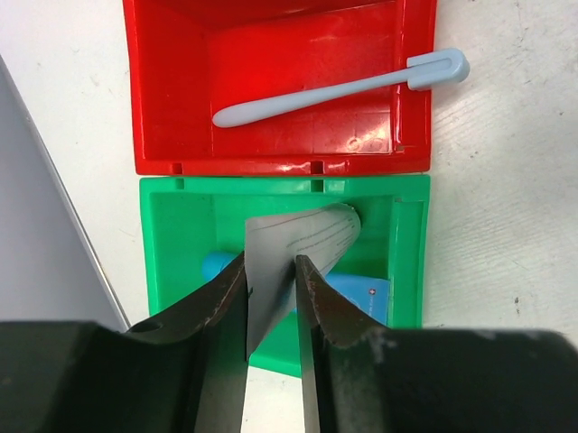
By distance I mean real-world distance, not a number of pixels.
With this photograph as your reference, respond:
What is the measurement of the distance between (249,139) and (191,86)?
5.7 centimetres

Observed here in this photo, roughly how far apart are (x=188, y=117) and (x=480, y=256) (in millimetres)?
227

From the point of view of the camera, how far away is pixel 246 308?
0.362 feet

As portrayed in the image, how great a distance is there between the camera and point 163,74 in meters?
0.239

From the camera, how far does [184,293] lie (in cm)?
27.7

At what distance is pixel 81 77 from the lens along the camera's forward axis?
34.0 centimetres

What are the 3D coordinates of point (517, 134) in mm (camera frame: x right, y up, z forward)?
(141, 53, 216)

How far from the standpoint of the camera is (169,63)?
0.796 feet

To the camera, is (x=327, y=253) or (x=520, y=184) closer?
(x=327, y=253)

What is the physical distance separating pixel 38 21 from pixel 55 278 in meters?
0.267

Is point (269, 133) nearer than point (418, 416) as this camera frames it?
No

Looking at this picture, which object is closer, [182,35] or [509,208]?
[509,208]

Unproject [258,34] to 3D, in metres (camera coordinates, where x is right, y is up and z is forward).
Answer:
(-0.021, 0.137, 0.259)

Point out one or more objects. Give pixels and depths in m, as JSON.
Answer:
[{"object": "green plastic bin", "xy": [162, 253], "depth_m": 0.254}, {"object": "red plastic bin", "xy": [271, 165], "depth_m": 0.194}, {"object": "blue toothpaste tube", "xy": [358, 294], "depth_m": 0.225}, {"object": "silver-grey flat-ended toothpaste tube", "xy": [302, 240], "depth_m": 0.150}, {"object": "slim pale blue toothbrush", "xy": [335, 90], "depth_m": 0.212}]

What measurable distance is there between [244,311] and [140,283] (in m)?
0.288

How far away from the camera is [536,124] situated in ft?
0.692

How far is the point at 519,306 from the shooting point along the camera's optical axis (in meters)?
0.231

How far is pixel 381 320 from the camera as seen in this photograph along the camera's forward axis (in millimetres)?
220
